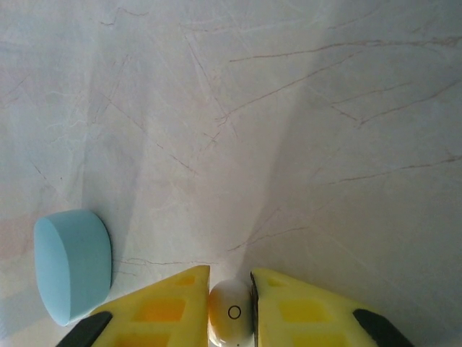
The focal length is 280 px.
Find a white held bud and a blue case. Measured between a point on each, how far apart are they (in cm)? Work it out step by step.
White held bud: at (232, 312), depth ≈ 8.6 cm
Blue case: at (72, 264), depth ≈ 12.8 cm
Difference in the image plane ≈ 7.2 cm
Depth difference = 12.8 - 8.6 = 4.2 cm
Distance = √(difference in the image plane² + depth difference²) = √(7.2² + 4.2²) = 8.3 cm
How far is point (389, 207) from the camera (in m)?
0.067
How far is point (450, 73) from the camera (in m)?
0.057
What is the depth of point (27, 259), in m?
0.238
